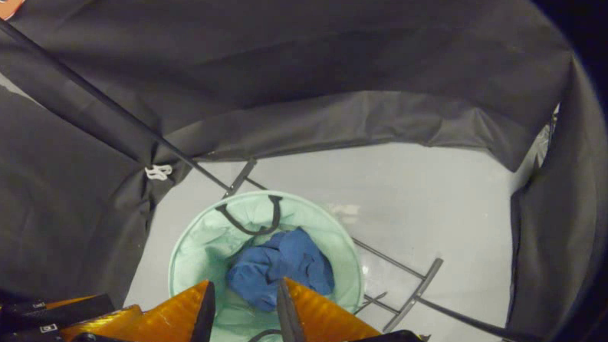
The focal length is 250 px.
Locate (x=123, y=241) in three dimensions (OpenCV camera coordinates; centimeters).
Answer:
(-79.4, 36.1, 84.6)

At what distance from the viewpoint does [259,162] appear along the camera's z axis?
2.936ft

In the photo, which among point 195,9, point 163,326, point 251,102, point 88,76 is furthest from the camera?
point 251,102

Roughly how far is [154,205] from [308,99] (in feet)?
2.801

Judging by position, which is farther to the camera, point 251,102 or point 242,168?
point 242,168

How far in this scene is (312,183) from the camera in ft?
2.634

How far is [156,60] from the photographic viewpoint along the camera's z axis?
0.474 m

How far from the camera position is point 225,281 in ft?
1.410

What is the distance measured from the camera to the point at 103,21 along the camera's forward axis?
30.3cm

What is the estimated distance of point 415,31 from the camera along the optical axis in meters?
0.465

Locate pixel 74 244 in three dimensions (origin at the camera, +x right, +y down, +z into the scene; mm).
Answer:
(-914, 338, 633)

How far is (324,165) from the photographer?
0.819 meters

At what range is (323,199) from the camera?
2.522 feet

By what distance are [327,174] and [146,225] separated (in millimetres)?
844

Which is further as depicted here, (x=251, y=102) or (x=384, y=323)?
(x=251, y=102)

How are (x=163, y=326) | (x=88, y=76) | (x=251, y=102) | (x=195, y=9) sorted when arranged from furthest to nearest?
(x=251, y=102)
(x=88, y=76)
(x=195, y=9)
(x=163, y=326)

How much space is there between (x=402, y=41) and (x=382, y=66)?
4.58 inches

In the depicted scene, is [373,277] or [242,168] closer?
[373,277]

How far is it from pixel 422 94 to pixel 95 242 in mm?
1424

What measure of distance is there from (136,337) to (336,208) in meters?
0.707

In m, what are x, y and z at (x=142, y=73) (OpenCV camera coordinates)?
(-0.404, -0.310, 0.505)

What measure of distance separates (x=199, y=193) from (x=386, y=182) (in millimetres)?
701

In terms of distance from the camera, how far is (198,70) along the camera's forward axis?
1.811 feet
